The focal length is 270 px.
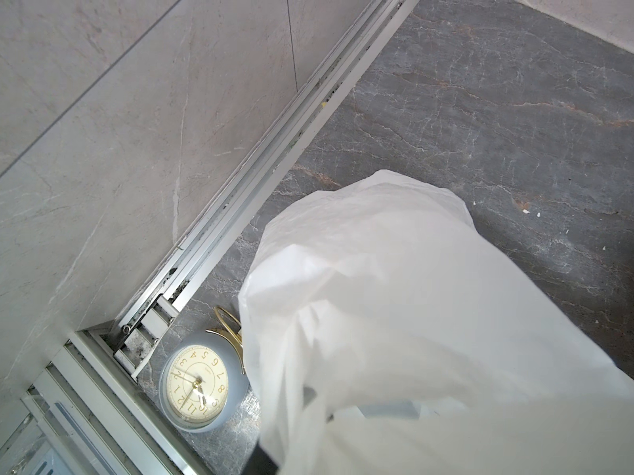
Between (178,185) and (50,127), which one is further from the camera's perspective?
(178,185)

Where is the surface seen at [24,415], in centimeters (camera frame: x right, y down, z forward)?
(-35.5, 20.3, 30.3)

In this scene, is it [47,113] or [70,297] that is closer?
[47,113]

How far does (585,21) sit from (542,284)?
35.9 cm

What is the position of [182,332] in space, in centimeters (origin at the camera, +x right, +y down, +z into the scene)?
(-16.5, 10.8, 31.7)

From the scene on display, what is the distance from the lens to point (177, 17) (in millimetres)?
210

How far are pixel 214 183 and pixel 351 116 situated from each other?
0.22m

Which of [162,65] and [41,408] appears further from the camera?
[41,408]

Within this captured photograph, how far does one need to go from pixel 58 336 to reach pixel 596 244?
63.7cm

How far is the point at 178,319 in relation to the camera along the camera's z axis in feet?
1.05

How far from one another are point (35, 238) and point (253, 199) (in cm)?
21.9

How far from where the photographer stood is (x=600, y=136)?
35.2 cm

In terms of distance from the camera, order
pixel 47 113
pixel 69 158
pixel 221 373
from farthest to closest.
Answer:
1. pixel 221 373
2. pixel 69 158
3. pixel 47 113

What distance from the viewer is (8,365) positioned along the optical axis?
26.8cm

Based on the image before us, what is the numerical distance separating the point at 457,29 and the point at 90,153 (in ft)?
1.62

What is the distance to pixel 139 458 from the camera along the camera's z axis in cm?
29.0

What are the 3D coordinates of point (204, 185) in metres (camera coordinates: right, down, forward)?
(-0.162, -0.070, 0.368)

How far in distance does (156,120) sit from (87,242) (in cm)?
13.9

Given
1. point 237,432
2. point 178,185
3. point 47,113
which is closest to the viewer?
point 47,113

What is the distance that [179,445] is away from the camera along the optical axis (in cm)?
29.4

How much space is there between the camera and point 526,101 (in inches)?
14.47

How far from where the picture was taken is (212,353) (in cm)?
26.6

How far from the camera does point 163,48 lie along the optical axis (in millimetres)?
214
